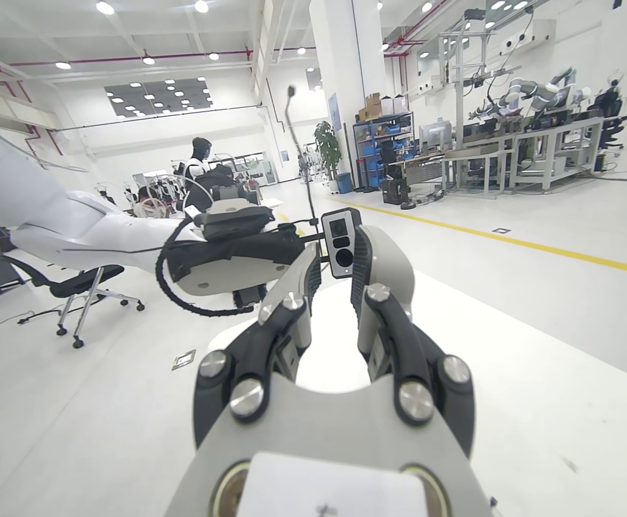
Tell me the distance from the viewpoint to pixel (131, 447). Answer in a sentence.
The estimated depth of pixel (131, 447) from the camera is 1.276 metres.
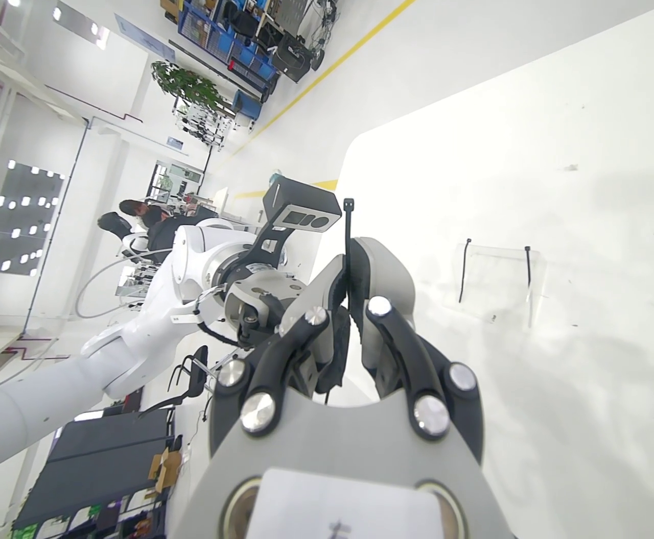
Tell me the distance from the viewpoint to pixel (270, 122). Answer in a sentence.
The estimated depth of pixel (270, 122) from the camera is 4.025 metres.
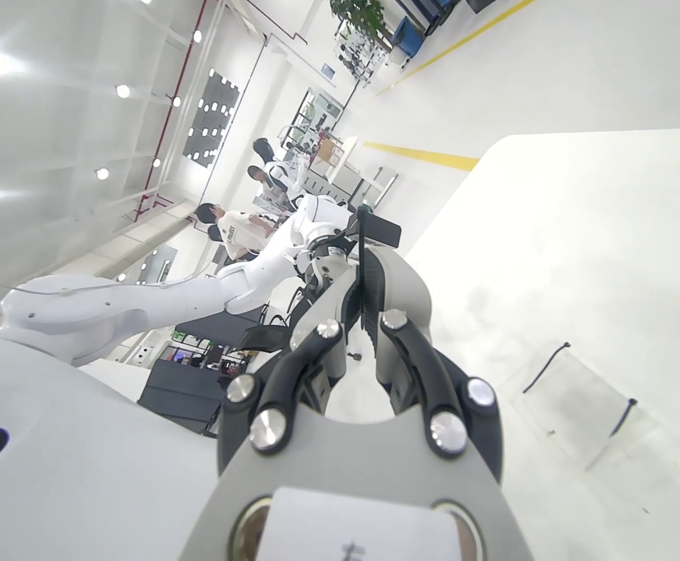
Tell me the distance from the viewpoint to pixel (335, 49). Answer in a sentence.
The estimated depth of pixel (335, 49) from the camera is 5.324 metres.
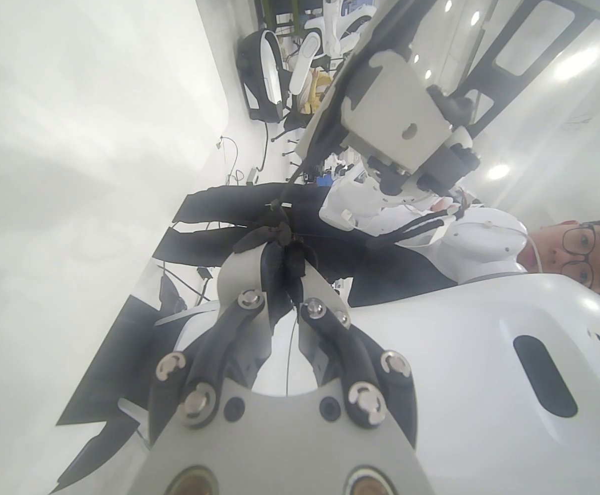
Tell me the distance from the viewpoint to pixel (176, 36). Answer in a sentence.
The estimated depth of pixel (176, 36) from the camera is 0.377 metres.
